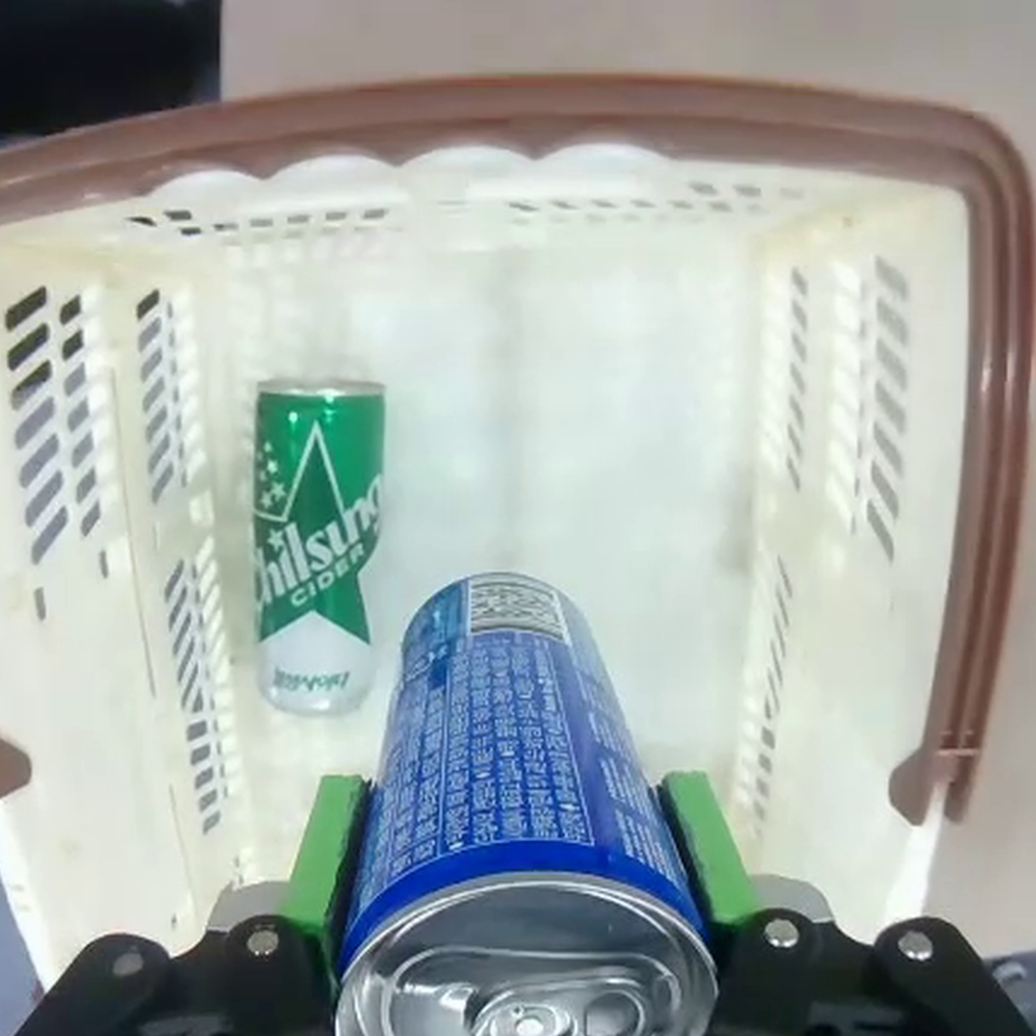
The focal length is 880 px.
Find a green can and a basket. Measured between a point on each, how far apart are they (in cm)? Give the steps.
Green can: at (319, 546), depth ≈ 33.2 cm
Basket: at (426, 129), depth ≈ 14.3 cm
Gap in the image plane ≈ 8.3 cm
Depth gap = 33.2 − 14.3 = 18.9 cm
Straight-line distance = √(gap in the image plane² + depth gap²) = √(8.3² + 18.9²) = 20.6 cm
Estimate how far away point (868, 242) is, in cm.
21.0
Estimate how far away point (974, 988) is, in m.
0.084
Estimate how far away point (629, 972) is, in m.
0.101
